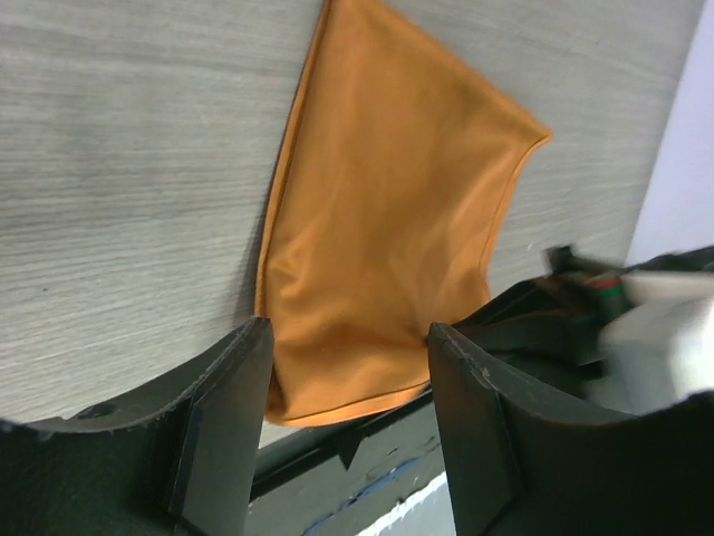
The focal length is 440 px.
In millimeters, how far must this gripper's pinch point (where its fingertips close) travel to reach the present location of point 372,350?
133

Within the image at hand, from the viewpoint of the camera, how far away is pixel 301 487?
0.33 meters

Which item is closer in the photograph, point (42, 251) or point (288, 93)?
point (42, 251)

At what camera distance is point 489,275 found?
1.381 ft

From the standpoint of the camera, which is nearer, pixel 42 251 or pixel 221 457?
pixel 221 457

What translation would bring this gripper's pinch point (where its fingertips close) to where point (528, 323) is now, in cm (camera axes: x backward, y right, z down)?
(-7.6, 9.1, 0.9)

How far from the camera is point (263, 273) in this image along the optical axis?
0.24 metres

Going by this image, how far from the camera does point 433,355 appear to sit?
13.4 centimetres

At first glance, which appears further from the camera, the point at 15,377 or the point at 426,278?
the point at 426,278

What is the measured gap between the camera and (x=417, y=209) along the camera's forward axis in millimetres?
316

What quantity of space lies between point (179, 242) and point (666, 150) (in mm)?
755

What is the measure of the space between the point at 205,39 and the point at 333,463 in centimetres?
30.0

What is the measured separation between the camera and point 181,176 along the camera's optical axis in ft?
0.66

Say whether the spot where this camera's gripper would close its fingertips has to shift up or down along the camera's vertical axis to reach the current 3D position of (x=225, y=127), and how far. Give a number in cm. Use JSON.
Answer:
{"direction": "up", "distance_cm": 8.6}

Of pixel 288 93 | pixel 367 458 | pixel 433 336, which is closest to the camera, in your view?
pixel 433 336

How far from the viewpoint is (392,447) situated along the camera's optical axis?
397mm

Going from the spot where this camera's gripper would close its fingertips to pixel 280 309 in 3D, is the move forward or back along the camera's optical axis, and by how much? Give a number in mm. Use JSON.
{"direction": "forward", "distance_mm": 99}

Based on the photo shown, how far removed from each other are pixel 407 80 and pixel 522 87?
143 millimetres

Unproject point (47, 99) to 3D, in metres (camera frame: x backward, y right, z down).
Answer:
(-0.160, -0.115, -0.063)

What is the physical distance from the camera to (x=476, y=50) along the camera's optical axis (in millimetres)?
310

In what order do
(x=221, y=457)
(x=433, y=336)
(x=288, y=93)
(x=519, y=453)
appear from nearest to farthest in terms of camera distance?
(x=519, y=453), (x=221, y=457), (x=433, y=336), (x=288, y=93)

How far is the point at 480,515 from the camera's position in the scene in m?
0.09

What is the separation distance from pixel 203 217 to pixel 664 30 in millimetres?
607

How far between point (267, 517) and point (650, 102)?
2.155 ft

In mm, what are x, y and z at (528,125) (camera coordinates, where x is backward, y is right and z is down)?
(-381, 149, -126)

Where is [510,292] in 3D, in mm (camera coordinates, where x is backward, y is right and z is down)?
(-286, 99, 14)

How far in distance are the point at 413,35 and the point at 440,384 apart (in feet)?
0.74
